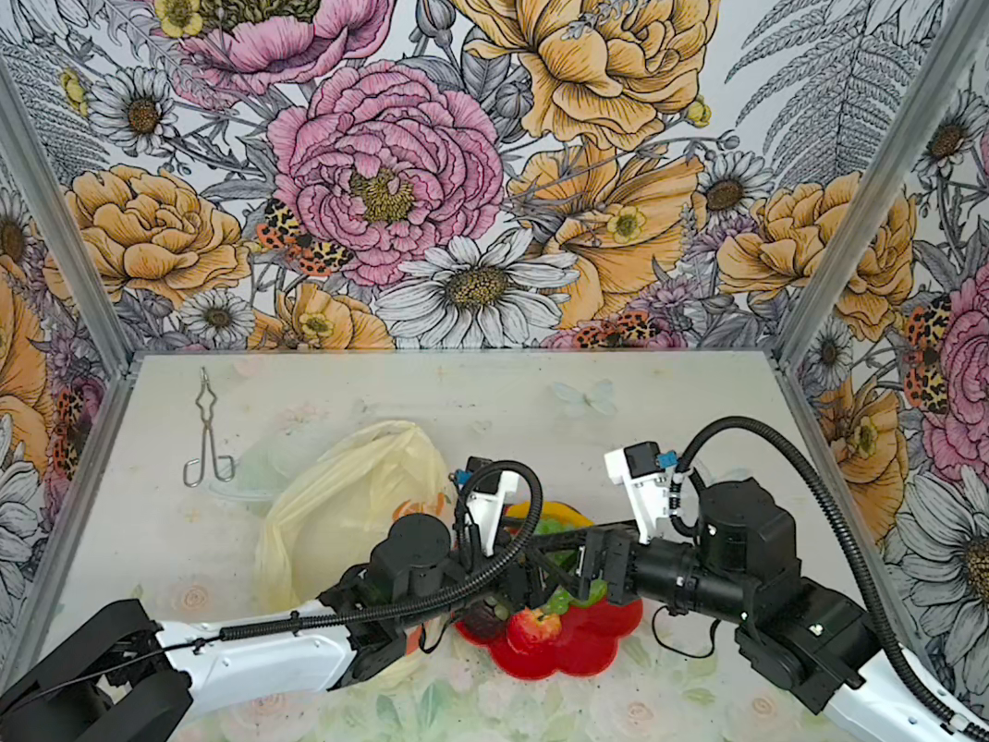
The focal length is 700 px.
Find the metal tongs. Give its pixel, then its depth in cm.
(205, 400), 117.9 cm
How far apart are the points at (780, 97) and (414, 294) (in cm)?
59.2
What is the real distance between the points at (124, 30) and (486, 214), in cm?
53.2
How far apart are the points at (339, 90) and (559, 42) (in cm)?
28.8
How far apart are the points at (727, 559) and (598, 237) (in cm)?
66.9
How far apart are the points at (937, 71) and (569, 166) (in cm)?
46.1
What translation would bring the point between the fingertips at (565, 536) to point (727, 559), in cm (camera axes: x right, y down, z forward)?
9.3, -1.3, -19.0
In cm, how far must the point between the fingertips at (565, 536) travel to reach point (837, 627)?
27.8
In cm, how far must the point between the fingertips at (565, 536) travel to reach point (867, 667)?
30.4
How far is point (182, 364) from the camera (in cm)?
124.9
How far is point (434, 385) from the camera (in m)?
1.23
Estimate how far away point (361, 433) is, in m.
1.04
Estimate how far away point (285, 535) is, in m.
0.91
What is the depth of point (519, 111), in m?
0.95
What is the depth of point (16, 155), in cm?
94.4
